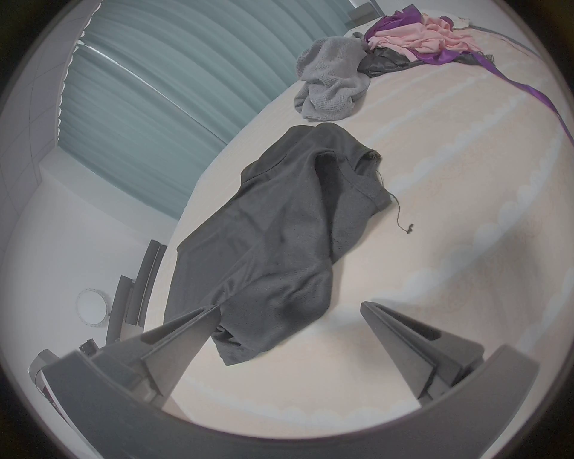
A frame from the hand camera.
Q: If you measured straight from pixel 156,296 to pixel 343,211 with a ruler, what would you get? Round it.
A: 88cm
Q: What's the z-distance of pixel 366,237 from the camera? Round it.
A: 11cm
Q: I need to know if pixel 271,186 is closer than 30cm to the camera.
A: Yes
